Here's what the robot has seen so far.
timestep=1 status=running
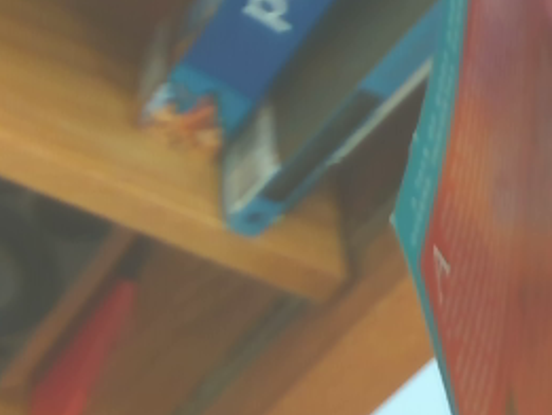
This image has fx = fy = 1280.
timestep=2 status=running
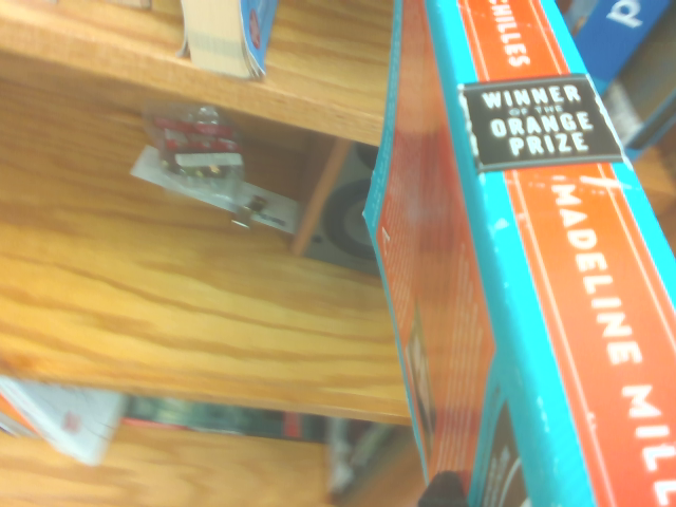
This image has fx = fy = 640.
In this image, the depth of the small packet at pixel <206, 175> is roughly 0.605 meters.
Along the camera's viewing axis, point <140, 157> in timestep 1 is 0.477 meters out.
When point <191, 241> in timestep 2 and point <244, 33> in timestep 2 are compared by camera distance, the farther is point <191, 241> in timestep 2.
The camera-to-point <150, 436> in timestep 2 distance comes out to 0.796 meters.
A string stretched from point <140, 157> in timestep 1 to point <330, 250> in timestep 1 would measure 0.080 meters.
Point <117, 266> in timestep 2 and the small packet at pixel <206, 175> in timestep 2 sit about 0.116 meters from each other.
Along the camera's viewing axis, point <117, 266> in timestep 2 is 0.588 meters out.
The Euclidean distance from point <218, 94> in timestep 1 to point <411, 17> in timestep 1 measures 0.089 meters.
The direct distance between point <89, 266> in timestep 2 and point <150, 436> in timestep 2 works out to 0.305 meters.
